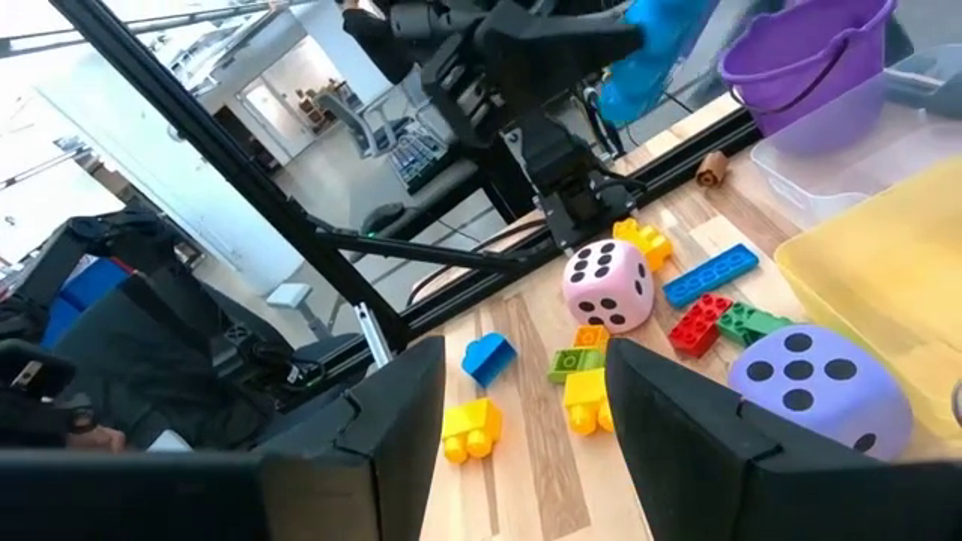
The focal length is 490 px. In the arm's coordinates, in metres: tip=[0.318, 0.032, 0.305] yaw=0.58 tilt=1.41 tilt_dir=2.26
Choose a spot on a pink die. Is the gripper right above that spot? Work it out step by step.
Pink die: pixel (609, 286)
Going straight down, the gripper lands: below the picture
Gap right in the picture ≈ -0.012 m
Gap up in the picture ≈ 0.344 m
Picture right, in the arm's axes = (cos(yaw), sin(yaw)) = (cos(0.58), sin(0.58)) = (0.836, 0.548)
Picture up, in the arm's axes = (-sin(yaw), cos(yaw)) = (-0.548, 0.836)
Move = gap right × picture right + gap up × picture up = -0.012 × (0.836, 0.548) + 0.344 × (-0.548, 0.836) = (-0.199, 0.281) m
Goal = tip + move = (0.318, 0.032) + (-0.199, 0.281) = (0.119, 0.313) m
Length of the move = √((-0.199)² + 0.281²) = 0.344 m
Lined up (within 0.02 m)? 0.344 ≥ 0.02, so no
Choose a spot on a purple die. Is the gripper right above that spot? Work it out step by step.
Purple die: pixel (806, 374)
Going straight down, the gripper lands: below the picture
Gap right in the picture ≈ 0.085 m
Gap up in the picture ≈ 0.154 m
Picture right, in the arm's axes = (cos(yaw), sin(yaw)) = (cos(0.58), sin(0.58)) = (0.836, 0.548)
Picture up, in the arm's axes = (-sin(yaw), cos(yaw)) = (-0.548, 0.836)
Move = gap right × picture right + gap up × picture up = 0.085 × (0.836, 0.548) + 0.154 × (-0.548, 0.836) = (-0.013, 0.175) m
Goal = tip + move = (0.318, 0.032) + (-0.013, 0.175) = (0.305, 0.207) m
Length of the move = √((-0.013)² + 0.175²) = 0.175 m
Lined up (within 0.02 m)? 0.175 ≥ 0.02, so no
